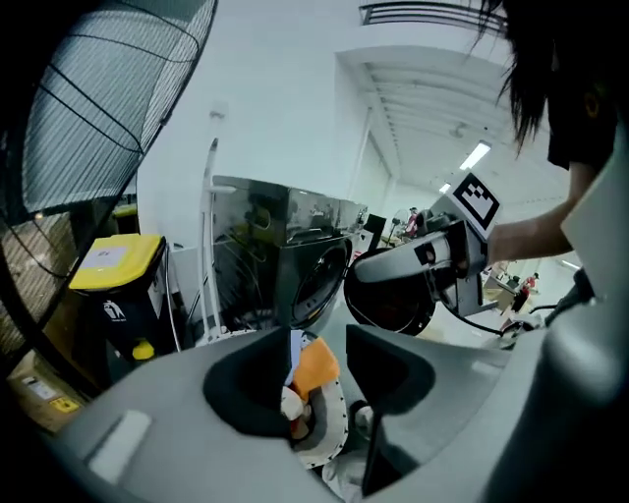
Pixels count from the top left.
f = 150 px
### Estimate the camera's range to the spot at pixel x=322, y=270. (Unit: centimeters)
81.3 cm.

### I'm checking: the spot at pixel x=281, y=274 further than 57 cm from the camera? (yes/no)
No.

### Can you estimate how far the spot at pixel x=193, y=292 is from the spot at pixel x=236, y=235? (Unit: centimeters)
54.8 cm.

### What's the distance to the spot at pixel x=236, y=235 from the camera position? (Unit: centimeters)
45.5 cm.

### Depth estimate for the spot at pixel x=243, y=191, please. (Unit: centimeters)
38.3 cm.

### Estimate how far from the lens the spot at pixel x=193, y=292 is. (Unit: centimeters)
67.3 cm.

